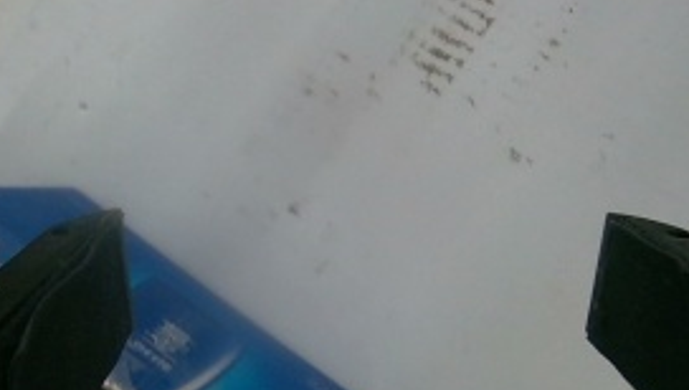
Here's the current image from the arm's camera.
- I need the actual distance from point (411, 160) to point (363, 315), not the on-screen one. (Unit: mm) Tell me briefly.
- Straight line: 104 mm.
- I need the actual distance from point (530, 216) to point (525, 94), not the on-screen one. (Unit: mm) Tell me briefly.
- Straight line: 77 mm.
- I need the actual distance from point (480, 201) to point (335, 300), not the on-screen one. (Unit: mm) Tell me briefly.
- Straight line: 112 mm.
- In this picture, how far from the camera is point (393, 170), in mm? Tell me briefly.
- Close to 356 mm.
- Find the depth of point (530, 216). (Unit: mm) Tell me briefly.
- The depth is 358 mm.
